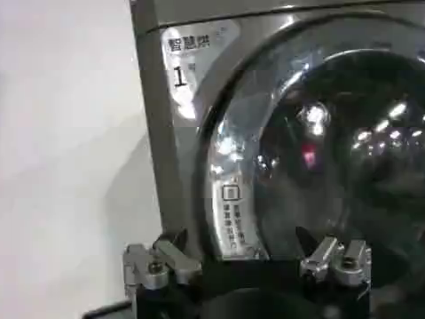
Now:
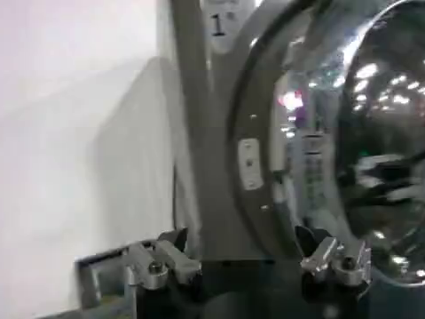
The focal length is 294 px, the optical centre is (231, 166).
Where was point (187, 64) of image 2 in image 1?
[153, 115]
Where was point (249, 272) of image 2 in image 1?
on the gripper
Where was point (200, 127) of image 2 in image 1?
[167, 176]
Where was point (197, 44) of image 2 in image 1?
[161, 96]
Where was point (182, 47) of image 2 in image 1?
[148, 100]
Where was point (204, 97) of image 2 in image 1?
[169, 146]
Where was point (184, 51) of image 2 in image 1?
[150, 103]
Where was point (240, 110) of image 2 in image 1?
[206, 157]
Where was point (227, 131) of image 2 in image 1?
[193, 179]
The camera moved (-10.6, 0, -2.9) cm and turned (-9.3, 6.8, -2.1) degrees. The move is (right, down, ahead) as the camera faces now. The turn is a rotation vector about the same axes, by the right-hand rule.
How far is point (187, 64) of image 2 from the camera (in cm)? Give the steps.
Match in image 1: (153, 115)
Lens distortion: small
With the camera's turn undone = (153, 115) rotated by (9.3, -6.8, 2.1) degrees = (113, 57)
Shift in x = 113 - 187 = -74 px
Pixels from centre = 113 - 231 = -118 px
Depth = (focal length × move right - pixels from centre × move ahead) / shift = (294 × (-10.6) - (-118) × (-2.9)) / (-74) = (-3116.4 - 342.2) / (-74) = -3458.6 / (-74) = 46.7 cm
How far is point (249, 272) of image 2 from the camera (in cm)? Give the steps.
Match in image 1: it moves with the camera, so can't triangulate
Estimated depth ≈ 14.6 cm
